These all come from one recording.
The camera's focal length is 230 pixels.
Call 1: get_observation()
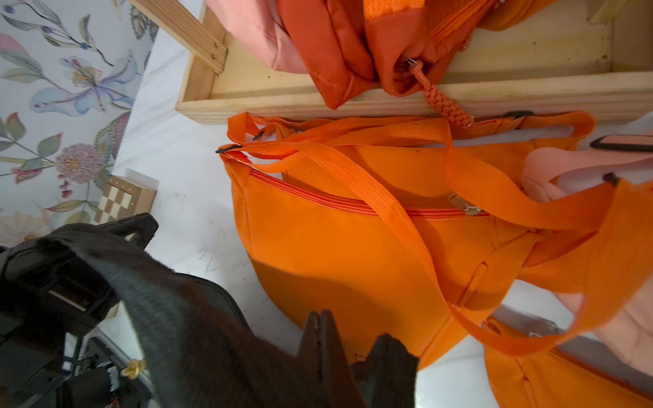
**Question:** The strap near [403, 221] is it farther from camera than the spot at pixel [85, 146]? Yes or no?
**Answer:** No.

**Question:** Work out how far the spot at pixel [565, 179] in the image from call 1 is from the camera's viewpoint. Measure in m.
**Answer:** 0.165

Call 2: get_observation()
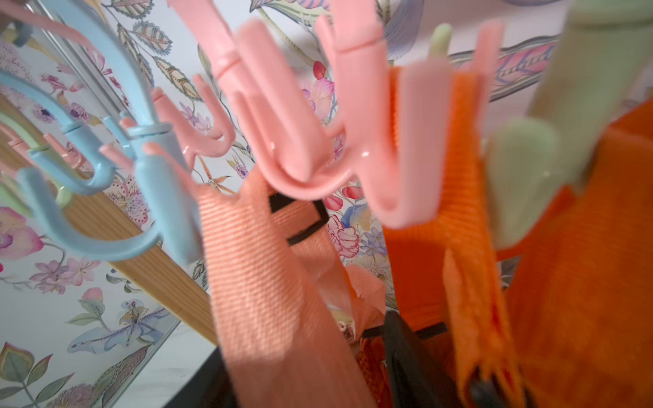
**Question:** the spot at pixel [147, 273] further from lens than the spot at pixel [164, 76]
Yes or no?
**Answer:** No.

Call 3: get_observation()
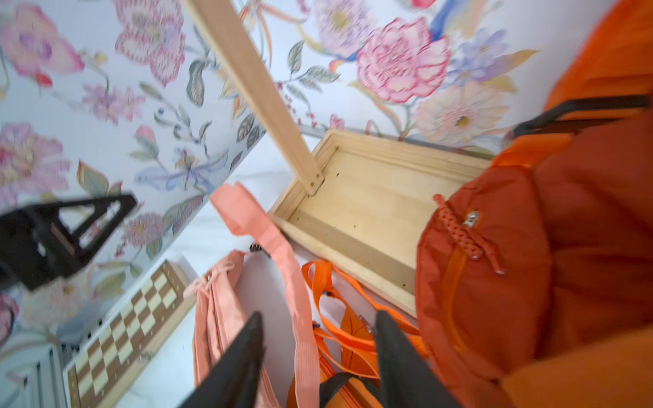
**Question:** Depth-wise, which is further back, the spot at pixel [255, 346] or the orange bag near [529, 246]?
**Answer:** orange bag near [529, 246]

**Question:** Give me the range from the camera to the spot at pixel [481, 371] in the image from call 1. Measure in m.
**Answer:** 0.217

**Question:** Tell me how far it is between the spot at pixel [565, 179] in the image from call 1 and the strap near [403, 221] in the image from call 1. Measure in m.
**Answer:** 0.115

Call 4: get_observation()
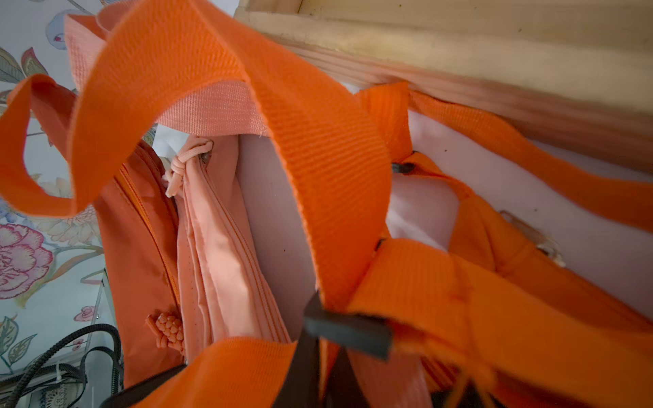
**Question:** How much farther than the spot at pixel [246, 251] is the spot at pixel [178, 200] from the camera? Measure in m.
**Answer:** 0.050

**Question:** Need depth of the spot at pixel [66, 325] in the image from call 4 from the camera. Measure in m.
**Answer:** 0.519

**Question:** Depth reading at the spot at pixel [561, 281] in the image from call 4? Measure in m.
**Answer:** 0.086

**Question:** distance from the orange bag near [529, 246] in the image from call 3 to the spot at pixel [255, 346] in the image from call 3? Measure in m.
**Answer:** 0.278

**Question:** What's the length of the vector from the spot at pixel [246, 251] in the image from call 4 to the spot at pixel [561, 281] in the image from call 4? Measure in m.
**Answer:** 0.161

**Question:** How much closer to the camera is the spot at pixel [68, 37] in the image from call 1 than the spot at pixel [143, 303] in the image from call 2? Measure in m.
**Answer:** 0.120

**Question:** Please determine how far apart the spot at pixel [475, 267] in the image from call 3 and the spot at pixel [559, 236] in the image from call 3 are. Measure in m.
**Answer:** 0.089

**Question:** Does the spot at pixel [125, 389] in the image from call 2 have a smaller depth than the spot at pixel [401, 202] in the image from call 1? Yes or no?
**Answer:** No.

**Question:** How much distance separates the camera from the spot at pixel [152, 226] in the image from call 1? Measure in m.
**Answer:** 0.196

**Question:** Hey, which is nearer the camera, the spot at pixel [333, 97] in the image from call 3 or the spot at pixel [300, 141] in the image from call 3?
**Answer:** spot at pixel [300, 141] in the image from call 3

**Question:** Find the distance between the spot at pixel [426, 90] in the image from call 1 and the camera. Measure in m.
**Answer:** 0.214

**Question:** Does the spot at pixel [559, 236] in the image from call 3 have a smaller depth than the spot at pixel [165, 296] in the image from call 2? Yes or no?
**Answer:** Yes.

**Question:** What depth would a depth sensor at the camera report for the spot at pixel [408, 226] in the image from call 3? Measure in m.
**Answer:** 0.377

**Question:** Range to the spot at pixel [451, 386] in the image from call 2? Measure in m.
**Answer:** 0.059

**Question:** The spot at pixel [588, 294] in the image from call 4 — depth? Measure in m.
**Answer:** 0.084

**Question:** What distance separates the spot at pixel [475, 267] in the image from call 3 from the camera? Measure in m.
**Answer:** 0.238

